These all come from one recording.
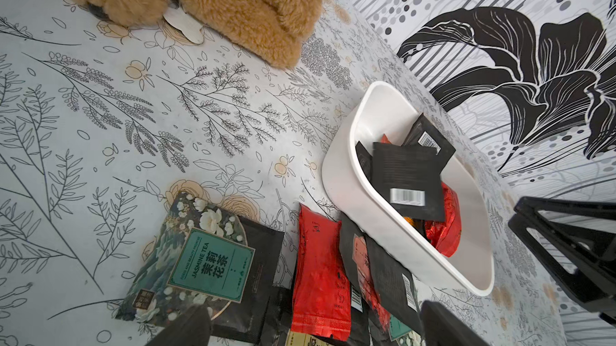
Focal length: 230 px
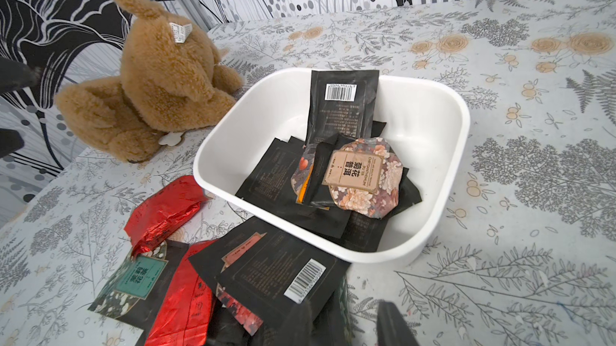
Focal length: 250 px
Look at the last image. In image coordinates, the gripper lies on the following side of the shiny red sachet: right.
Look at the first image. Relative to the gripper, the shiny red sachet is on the right.
